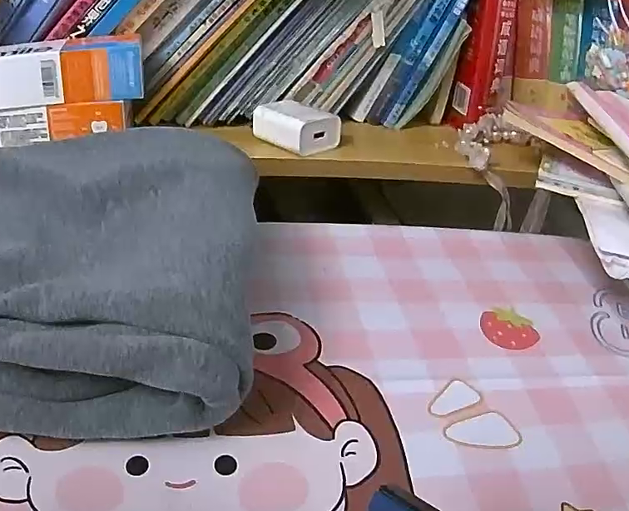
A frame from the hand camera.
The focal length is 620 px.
How far from the camera would you say the surface at (32, 447) is (m)? Number only.
0.238
Depth to the white charger near (294, 127), please. Give it in m. Number only.
0.434
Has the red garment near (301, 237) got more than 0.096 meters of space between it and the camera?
No red garment visible
Can you tell me which is farther away, the surface at (601, 54) or the grey garment near (54, 287)?
surface at (601, 54)
depth from camera for the surface at (299, 15)
Give it in m. Number only.
0.458
